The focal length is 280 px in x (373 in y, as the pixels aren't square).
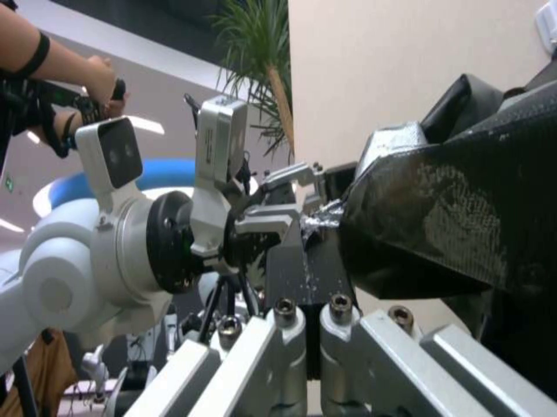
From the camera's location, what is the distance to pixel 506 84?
0.333m

